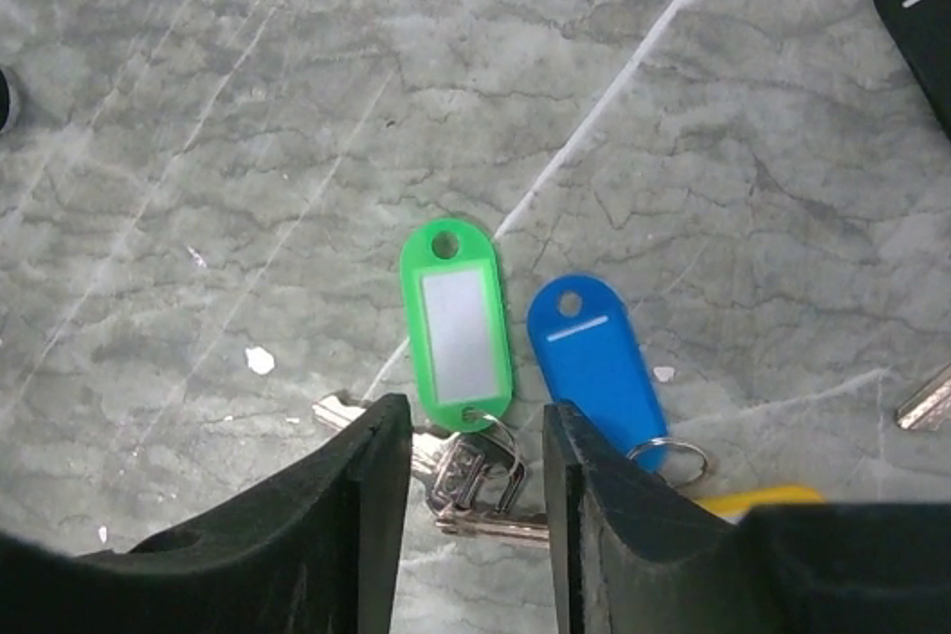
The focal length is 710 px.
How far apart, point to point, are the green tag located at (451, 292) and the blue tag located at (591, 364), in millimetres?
approximately 36 millimetres
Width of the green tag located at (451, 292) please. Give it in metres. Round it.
approximately 0.02 metres
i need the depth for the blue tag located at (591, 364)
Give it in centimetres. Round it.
approximately 16 centimetres
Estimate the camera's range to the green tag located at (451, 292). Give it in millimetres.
approximately 161 millimetres
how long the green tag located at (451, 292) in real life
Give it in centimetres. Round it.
approximately 5 centimetres
